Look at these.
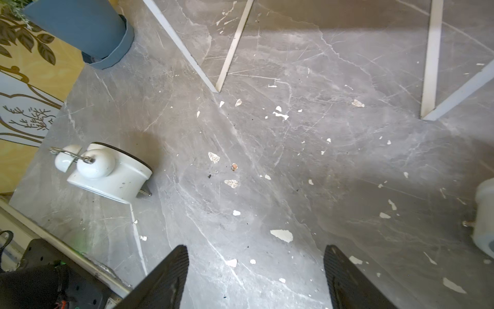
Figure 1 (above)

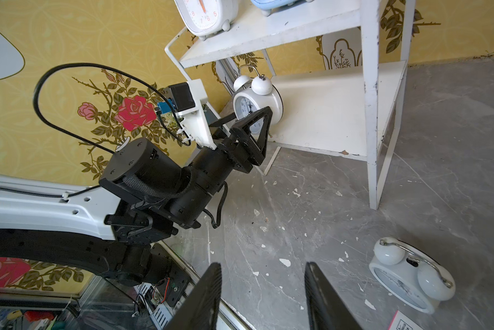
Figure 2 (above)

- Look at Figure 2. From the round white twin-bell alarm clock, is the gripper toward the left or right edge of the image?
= left
